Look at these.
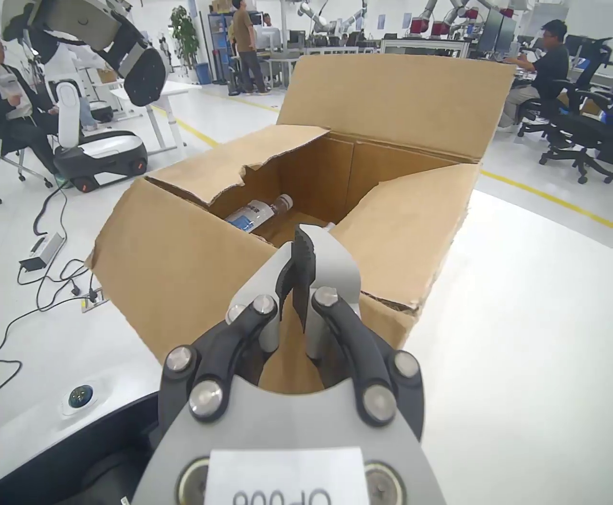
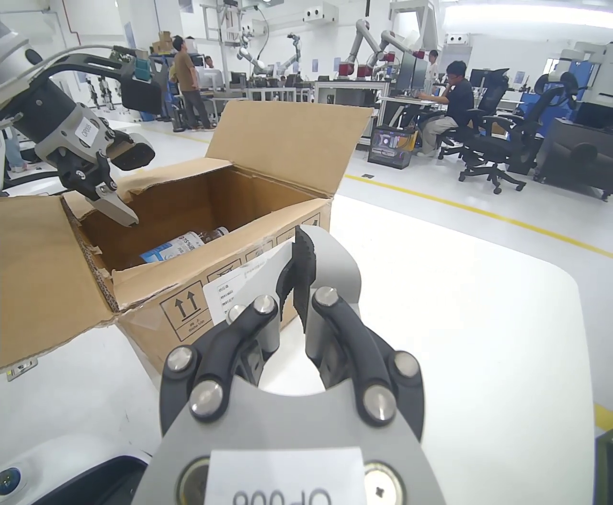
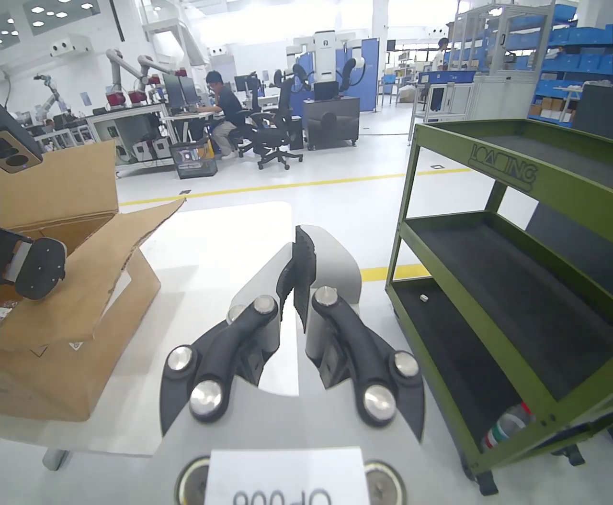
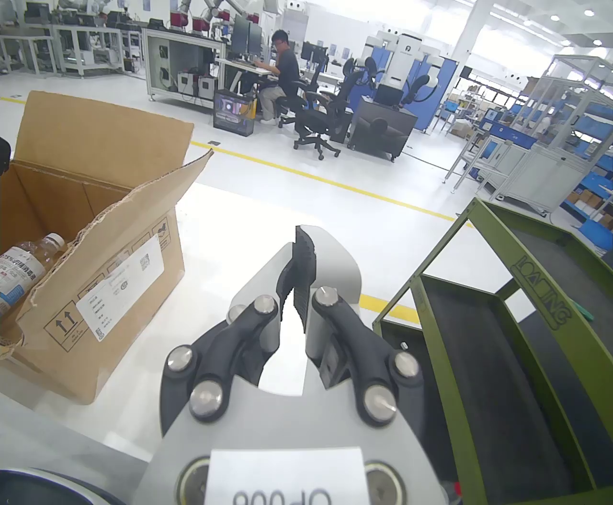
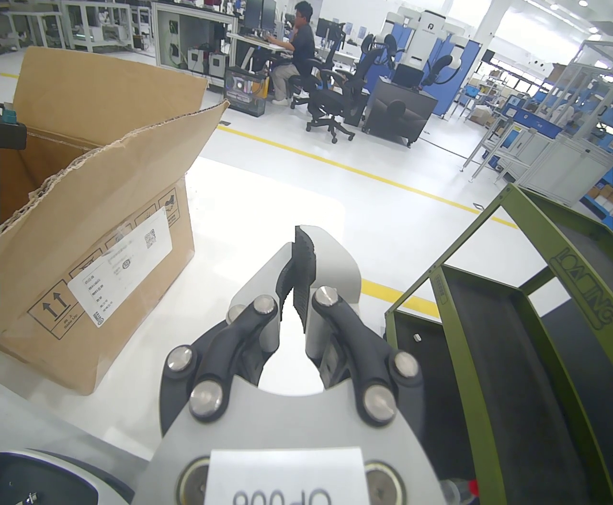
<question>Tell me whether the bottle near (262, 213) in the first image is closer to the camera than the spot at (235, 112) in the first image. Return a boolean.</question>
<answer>True</answer>
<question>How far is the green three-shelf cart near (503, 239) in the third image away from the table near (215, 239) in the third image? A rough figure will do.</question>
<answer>90 cm.</answer>
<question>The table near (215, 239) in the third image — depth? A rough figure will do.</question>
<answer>56 cm.</answer>
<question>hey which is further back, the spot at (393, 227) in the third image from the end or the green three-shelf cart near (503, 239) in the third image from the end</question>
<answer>The spot at (393, 227) in the third image from the end.</answer>
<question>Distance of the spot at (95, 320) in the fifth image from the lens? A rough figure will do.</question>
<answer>26 cm.</answer>
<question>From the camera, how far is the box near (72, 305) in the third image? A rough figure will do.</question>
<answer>20 cm.</answer>
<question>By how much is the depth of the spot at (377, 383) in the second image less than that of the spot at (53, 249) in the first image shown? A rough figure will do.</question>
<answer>128 cm.</answer>
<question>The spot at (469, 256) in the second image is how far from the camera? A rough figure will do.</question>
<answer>43 cm.</answer>
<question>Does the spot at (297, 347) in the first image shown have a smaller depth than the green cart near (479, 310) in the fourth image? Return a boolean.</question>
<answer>True</answer>
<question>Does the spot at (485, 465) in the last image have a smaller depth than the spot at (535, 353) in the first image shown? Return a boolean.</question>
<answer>False</answer>
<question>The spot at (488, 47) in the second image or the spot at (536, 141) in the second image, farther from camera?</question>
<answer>The spot at (488, 47) in the second image.</answer>
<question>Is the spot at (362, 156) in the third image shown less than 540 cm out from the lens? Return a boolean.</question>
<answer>True</answer>
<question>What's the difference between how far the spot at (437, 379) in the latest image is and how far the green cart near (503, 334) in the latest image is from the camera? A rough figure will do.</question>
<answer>17 cm.</answer>
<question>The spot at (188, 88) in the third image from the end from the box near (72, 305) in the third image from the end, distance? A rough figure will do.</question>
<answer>397 cm.</answer>
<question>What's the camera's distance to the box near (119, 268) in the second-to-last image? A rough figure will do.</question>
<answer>27 cm.</answer>
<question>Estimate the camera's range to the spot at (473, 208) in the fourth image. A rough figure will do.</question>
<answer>63 cm.</answer>
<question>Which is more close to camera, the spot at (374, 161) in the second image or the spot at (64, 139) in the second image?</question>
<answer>The spot at (64, 139) in the second image.</answer>
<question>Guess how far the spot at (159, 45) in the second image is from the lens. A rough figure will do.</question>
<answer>446 cm.</answer>
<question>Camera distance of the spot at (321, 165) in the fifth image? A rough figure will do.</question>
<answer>261 cm.</answer>
